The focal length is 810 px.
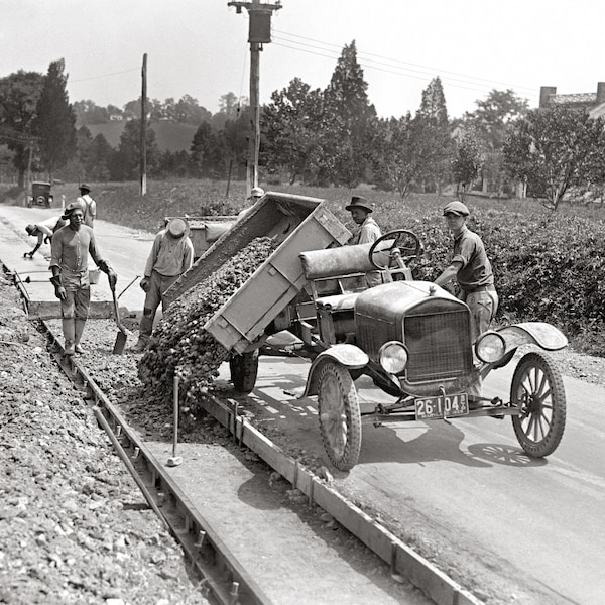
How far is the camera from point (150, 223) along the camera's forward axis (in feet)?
132

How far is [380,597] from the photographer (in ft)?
15.6

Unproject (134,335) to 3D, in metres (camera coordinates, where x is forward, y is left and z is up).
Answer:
(12.45, 2.59, -0.51)

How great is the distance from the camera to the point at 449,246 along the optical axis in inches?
650

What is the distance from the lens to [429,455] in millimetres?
7285

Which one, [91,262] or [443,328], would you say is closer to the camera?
[443,328]

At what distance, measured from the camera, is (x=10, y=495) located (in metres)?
5.36

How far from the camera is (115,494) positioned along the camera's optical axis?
19.8ft

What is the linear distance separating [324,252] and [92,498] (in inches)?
133

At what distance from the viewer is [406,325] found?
22.6 feet

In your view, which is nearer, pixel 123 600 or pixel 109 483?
pixel 123 600

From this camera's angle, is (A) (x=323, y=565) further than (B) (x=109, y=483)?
No

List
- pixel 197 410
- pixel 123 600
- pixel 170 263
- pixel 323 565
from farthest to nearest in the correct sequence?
1. pixel 170 263
2. pixel 197 410
3. pixel 323 565
4. pixel 123 600

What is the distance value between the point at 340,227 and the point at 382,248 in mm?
746

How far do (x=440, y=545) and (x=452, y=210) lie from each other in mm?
3691

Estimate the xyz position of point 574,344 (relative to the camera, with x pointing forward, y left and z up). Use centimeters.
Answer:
(1296, -436, -67)

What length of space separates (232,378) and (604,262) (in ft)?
23.8

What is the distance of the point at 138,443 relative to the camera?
737cm

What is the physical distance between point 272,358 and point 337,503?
18.9 feet

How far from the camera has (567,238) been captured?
1446cm

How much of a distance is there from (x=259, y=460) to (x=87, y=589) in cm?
302

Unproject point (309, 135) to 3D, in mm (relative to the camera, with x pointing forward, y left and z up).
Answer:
(59375, -482, 12262)

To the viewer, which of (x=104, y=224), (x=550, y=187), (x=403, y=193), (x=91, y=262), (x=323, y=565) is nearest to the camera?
(x=323, y=565)
